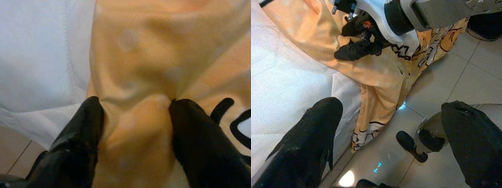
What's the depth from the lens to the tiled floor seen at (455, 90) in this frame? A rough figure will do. 97 cm
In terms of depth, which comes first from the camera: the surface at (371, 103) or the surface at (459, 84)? The surface at (371, 103)
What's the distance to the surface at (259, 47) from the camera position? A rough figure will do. 27 cm
